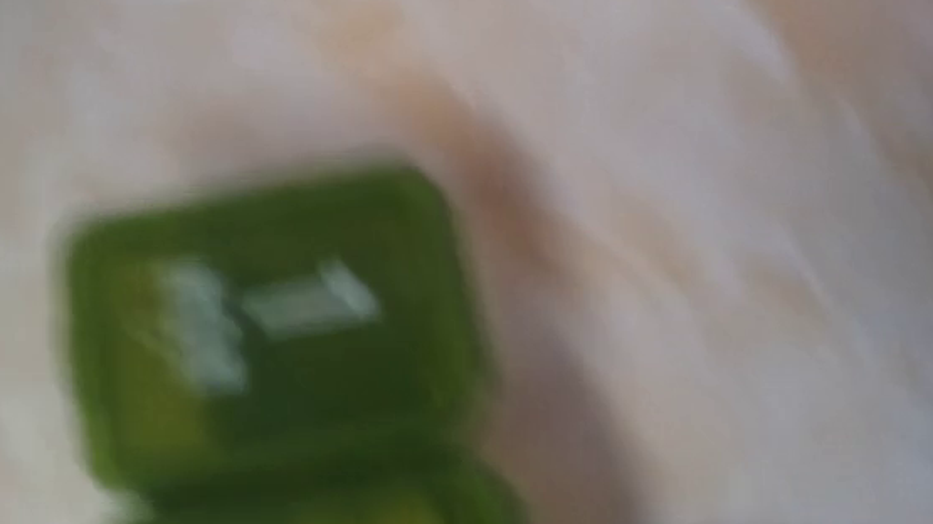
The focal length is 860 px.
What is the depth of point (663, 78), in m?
0.113
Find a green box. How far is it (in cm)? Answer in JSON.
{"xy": [269, 331], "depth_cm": 8.5}
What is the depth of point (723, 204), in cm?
10.9
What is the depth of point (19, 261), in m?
0.109
